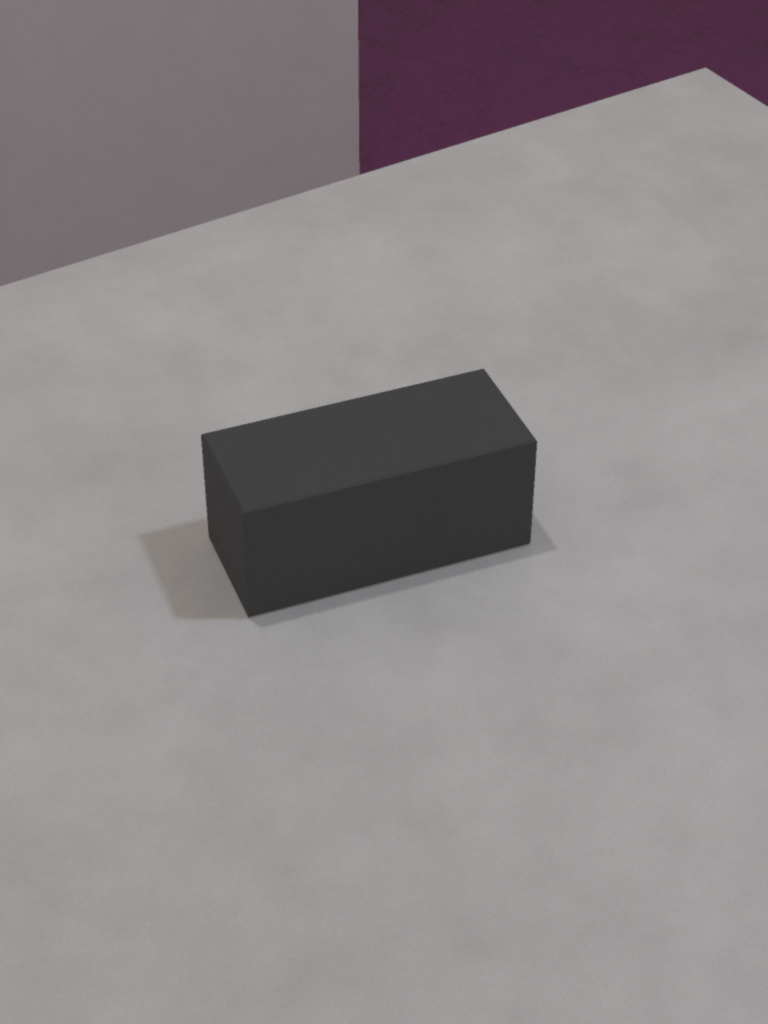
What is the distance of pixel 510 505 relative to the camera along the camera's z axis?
2.165ft

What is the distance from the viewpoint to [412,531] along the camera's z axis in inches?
25.59

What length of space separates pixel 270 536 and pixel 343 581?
0.038m

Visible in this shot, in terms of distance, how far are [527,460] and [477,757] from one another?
109 millimetres

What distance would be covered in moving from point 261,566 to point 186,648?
0.037 metres

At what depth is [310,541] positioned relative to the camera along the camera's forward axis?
2.084 feet

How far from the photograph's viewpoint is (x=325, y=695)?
619mm

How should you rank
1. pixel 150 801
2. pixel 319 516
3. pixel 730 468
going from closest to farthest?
pixel 150 801, pixel 319 516, pixel 730 468

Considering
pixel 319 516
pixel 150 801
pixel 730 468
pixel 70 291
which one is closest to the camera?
pixel 150 801

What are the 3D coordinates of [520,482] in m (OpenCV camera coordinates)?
(0.047, -0.010, 0.655)

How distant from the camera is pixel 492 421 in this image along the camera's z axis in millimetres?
653

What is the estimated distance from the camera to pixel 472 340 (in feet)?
2.532

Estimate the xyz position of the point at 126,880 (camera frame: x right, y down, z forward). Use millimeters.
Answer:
(-76, 108, 561)

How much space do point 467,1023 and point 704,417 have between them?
0.291 m

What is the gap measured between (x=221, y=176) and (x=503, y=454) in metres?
1.267

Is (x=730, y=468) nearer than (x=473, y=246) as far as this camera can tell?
Yes

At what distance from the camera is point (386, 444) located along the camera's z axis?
64.3cm

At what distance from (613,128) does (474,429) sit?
12.13 inches

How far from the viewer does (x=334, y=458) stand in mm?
637

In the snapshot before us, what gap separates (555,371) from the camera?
756mm

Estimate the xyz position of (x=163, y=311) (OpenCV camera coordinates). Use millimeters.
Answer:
(-91, -83, 787)

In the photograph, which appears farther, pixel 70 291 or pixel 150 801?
pixel 70 291
